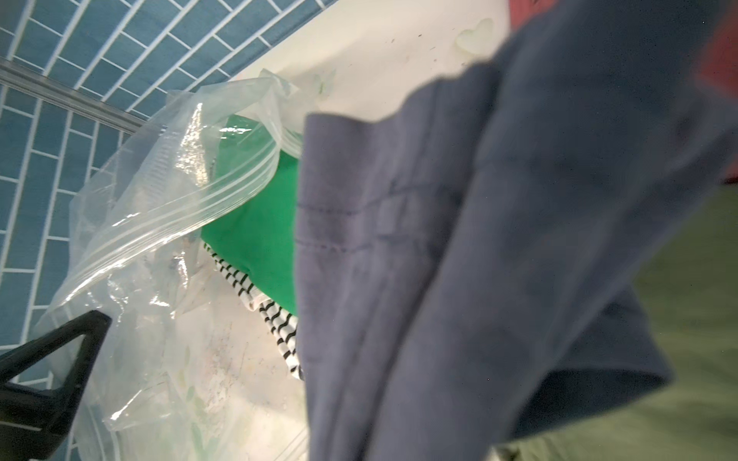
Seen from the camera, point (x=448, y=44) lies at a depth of 27 cm.
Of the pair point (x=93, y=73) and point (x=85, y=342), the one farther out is point (x=93, y=73).
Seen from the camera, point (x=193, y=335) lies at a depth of 41 cm.
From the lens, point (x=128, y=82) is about 53 cm away.
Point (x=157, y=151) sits 22 cm from the camera.
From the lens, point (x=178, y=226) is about 19 cm away.
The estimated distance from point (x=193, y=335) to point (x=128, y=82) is 51 cm.
